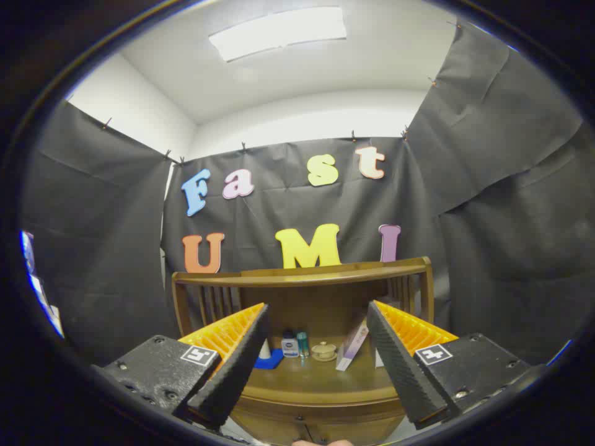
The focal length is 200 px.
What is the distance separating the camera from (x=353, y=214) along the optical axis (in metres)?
1.073

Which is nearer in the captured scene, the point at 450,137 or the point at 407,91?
the point at 450,137

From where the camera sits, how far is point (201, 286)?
493 mm

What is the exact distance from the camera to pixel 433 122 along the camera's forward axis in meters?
0.809

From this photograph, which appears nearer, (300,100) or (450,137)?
(450,137)

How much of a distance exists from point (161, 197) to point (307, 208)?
1.014m

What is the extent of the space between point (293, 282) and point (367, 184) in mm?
972

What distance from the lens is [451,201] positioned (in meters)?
0.765

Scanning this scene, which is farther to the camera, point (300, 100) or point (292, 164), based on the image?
point (300, 100)

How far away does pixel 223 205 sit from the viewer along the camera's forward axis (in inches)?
46.60

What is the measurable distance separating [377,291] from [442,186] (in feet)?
2.455

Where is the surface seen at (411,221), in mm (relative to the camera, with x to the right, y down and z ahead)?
(652, -12, 1011)

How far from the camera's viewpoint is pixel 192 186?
1.255m

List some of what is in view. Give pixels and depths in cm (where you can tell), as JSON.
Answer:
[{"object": "slatted wooden rail", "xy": [303, 275]}, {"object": "small lidded pot", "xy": [323, 351], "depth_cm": 51.0}, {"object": "ceiling light", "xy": [278, 31]}, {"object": "leaning flat box", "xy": [351, 344], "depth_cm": 43.5}, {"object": "countertop", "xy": [313, 381]}, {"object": "small white bottle", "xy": [289, 344], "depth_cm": 56.5}]

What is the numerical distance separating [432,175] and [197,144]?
2374 millimetres

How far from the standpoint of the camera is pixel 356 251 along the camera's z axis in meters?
1.026

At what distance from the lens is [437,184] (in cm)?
89.1

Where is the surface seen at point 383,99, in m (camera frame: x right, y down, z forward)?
(0.870, -1.529, 1.569)
